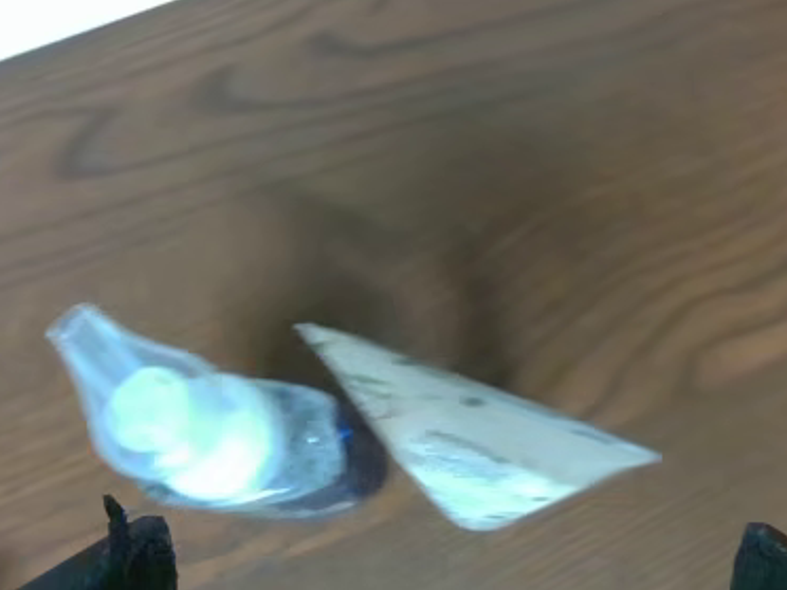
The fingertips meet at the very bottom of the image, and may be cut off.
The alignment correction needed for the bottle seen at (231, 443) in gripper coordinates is 2.6 inches left and 1.8 inches down.
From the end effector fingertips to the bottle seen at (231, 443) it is 5.0 inches.
